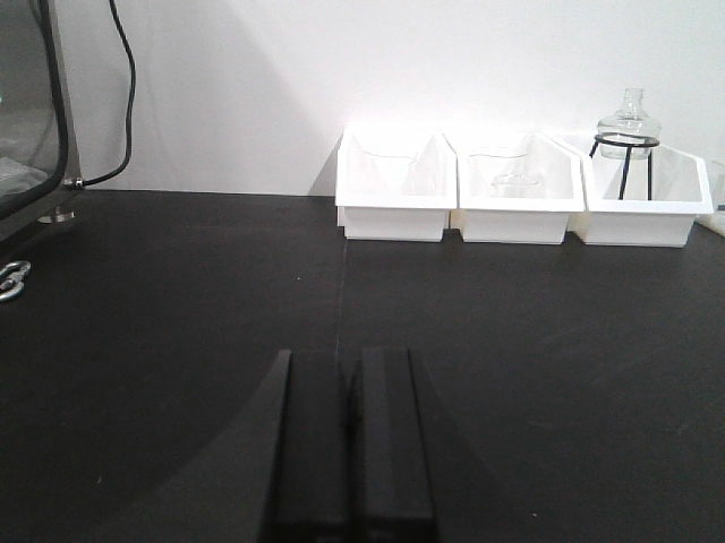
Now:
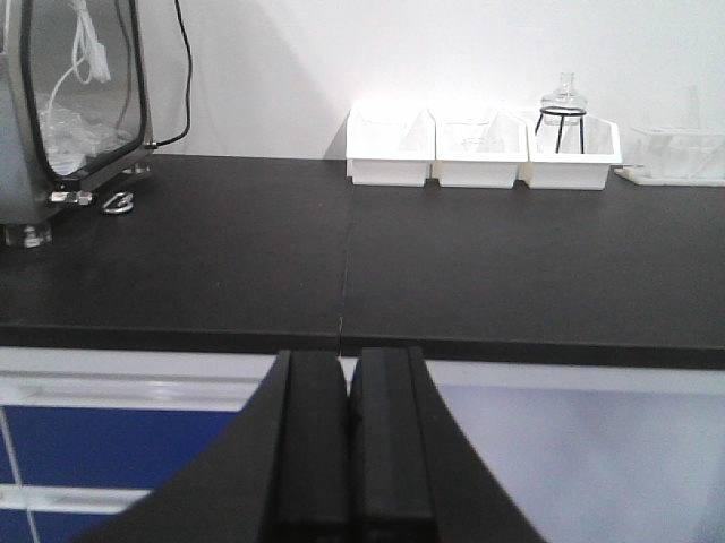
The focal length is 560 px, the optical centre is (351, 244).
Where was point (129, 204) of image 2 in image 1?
[19, 284]
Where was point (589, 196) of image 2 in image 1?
[666, 257]
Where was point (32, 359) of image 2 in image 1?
out of view
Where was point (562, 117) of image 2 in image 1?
[627, 148]
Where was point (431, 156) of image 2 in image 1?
[451, 204]
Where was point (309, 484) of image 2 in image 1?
on the gripper
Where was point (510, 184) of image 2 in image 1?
[558, 240]
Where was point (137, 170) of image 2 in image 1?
[58, 217]
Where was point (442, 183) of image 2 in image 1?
[465, 238]
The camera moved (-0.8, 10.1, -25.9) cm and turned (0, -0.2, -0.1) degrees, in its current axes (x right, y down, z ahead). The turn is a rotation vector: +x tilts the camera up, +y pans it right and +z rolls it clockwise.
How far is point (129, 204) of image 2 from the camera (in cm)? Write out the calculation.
Match in image 1: (19, 284)
Lens distortion: small
Without the rotation = (19, 284) rotated by (0, 0.2, 0.1) degrees = (22, 283)
Parallax in x = 22 - 129 = -107 px
Pixels from centre = 22 - 351 = -329 px
Depth = (focal length * move right - pixels from centre * move ahead) / parallax = (560 * (-0.8) - (-329) * (-25.9)) / (-107) = (-448 - 8521.1) / (-107) = -8969.1 / (-107) = 83.8 cm
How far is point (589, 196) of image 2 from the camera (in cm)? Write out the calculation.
Match in image 1: (666, 257)
Lens distortion: small
Without the rotation = (666, 257) rotated by (0, 0.2, 0.1) degrees = (669, 258)
Parallax in x = 669 - 589 = 80 px
Pixels from centre = 669 - 351 = 318 px
Depth = (focal length * move right - pixels from centre * move ahead) / parallax = (560 * (-0.8) - 318 * (-25.9)) / 80 = (-448 - (-8236.2)) / 80 = 7788.2 / 80 = 97.4 cm
